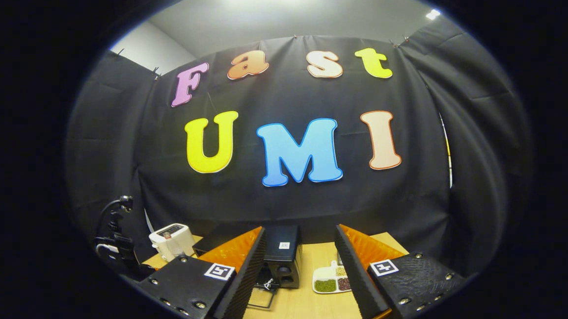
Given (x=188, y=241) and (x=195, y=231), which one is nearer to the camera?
(x=188, y=241)

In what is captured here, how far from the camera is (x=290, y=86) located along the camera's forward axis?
62.7 cm

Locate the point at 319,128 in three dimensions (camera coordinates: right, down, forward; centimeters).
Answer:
(14.4, -14.3, 61.3)

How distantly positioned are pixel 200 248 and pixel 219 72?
919 mm

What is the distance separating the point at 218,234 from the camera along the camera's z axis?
49.1 centimetres

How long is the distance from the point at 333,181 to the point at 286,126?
0.322 m

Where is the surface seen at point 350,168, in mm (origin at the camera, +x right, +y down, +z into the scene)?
(273, 40, 601)

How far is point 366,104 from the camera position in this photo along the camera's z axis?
574 mm

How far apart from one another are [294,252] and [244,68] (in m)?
0.902

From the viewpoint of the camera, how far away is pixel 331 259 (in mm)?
490

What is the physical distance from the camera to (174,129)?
27.20 inches

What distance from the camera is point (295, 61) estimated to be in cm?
62.1

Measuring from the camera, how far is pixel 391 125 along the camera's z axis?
0.560 m

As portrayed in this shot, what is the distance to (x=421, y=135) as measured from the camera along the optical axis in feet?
1.684

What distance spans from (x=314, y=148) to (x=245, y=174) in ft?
1.055

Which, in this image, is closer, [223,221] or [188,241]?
[188,241]

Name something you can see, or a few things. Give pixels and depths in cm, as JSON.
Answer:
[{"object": "oven", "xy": [280, 255], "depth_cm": 35.1}]

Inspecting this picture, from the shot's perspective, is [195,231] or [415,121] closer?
[415,121]
